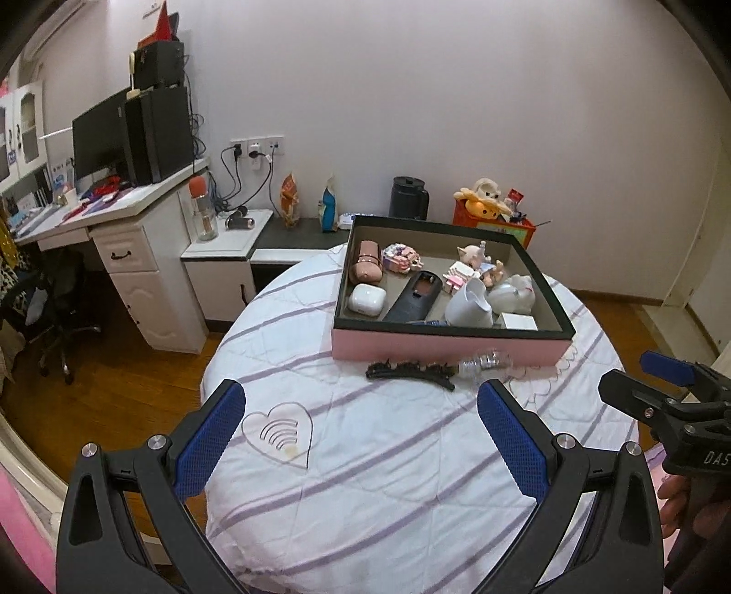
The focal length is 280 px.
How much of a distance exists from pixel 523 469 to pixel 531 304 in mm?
331

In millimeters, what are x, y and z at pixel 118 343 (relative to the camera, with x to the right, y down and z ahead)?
(-1302, 236, 1097)

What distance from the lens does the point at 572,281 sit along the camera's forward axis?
1.473 metres

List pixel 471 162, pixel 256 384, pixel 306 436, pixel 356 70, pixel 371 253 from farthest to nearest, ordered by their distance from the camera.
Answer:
pixel 471 162 → pixel 356 70 → pixel 371 253 → pixel 256 384 → pixel 306 436

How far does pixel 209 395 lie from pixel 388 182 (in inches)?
44.19

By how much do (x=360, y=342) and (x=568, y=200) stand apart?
151.7cm

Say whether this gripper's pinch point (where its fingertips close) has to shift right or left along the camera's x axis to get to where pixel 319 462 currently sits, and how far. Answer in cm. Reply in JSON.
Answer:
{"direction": "left", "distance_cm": 3.3}

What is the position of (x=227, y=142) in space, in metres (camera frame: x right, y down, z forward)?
(-0.578, -0.696, 1.006)

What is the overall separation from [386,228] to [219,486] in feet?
1.355

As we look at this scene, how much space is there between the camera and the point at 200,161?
3.215 ft

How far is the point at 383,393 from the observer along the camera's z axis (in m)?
0.264

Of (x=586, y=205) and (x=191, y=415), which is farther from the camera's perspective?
(x=586, y=205)

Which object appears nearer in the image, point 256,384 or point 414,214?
point 256,384

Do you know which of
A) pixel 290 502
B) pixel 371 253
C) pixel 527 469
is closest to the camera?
pixel 527 469

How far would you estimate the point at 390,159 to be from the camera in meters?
1.081

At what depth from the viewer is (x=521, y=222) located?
3.489 feet

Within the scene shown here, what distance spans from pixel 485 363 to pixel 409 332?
0.292 ft

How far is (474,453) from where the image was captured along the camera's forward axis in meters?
0.214

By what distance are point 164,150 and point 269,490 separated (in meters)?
1.122

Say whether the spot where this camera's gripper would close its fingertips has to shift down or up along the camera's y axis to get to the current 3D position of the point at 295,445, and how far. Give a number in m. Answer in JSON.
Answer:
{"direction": "down", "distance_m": 0.090}

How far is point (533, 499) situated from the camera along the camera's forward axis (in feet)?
0.556

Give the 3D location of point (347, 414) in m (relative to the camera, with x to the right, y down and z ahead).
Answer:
(-0.010, 0.105, 0.245)

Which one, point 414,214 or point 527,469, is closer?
point 527,469

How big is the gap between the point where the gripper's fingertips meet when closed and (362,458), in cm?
12.8

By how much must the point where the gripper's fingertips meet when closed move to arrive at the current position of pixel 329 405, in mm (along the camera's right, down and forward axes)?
(-27, 64, 120)

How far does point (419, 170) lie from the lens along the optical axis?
1.110 metres

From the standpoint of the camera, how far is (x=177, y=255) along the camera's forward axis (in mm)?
913
